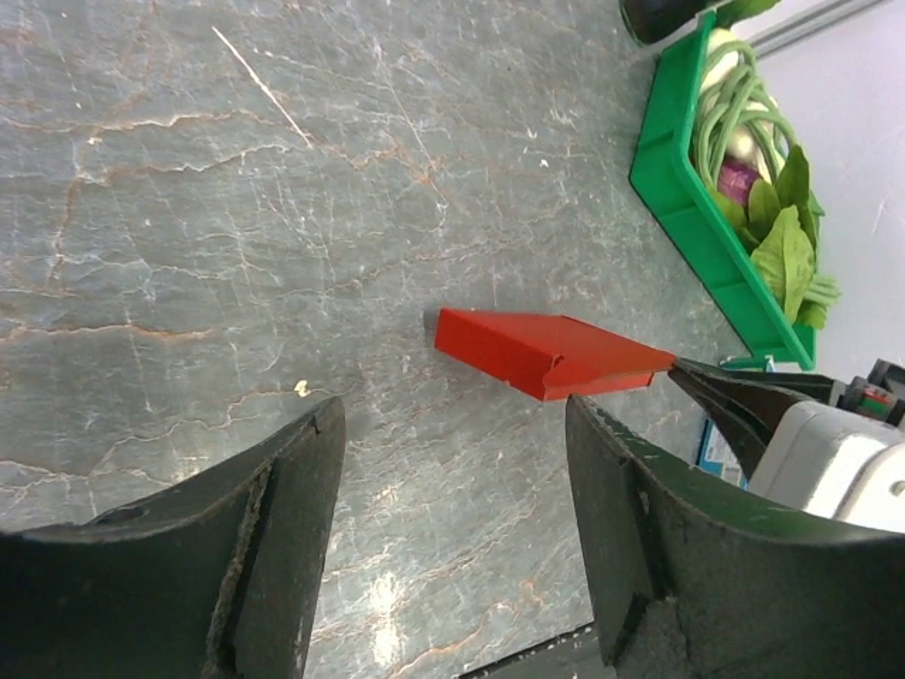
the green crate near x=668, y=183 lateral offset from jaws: right: 196 mm
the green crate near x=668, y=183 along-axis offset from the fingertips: 359 mm
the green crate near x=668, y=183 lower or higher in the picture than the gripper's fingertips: higher
